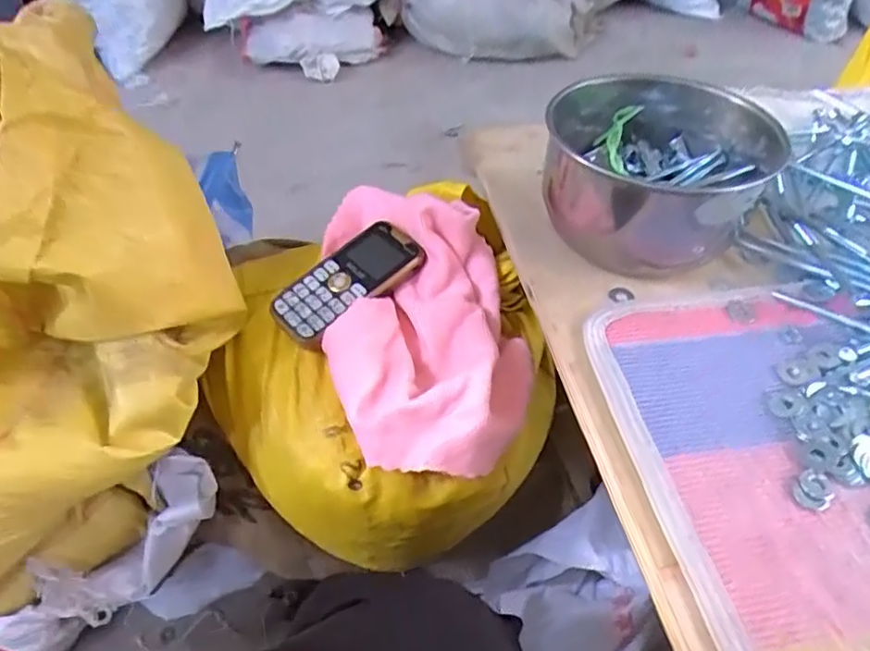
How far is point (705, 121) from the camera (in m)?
0.44
